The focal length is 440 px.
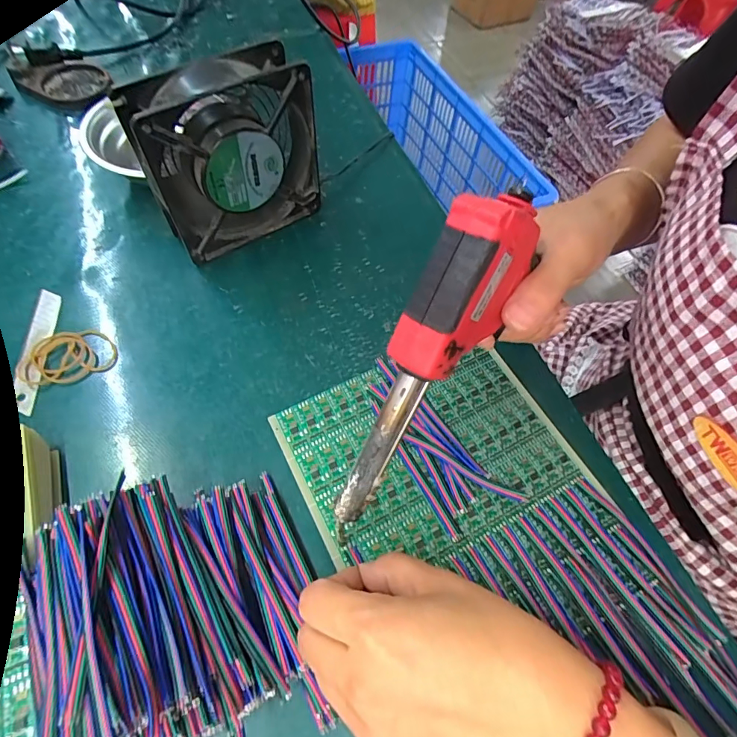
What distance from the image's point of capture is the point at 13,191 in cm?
38.2

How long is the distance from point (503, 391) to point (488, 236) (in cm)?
14.8

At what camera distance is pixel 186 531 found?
0.23m

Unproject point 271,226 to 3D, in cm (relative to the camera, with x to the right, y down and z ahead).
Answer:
(-8.2, -12.0, 37.4)

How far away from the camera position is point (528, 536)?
0.26m

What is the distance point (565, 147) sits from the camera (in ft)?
4.42

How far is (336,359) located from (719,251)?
0.22 metres

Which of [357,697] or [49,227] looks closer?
[357,697]

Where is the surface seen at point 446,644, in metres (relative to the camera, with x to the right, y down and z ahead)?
(0.030, 0.107, 0.171)

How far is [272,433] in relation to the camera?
0.29m

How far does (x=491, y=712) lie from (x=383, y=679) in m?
0.04

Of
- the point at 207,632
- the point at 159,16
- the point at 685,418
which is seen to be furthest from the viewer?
the point at 159,16

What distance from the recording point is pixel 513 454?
284mm

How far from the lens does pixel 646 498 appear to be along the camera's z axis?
0.32 m

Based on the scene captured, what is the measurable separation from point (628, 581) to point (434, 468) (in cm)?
12.2

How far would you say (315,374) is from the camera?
0.31 meters

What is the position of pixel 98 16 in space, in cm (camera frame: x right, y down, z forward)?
(-32.7, -42.5, 53.4)

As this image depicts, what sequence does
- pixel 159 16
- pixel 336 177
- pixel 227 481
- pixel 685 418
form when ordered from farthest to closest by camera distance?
pixel 159 16, pixel 336 177, pixel 227 481, pixel 685 418

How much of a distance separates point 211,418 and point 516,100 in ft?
5.31

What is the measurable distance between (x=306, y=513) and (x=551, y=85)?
159.7cm

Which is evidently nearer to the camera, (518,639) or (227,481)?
(518,639)

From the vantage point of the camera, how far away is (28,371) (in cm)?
29.9

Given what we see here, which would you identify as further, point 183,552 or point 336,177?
point 336,177
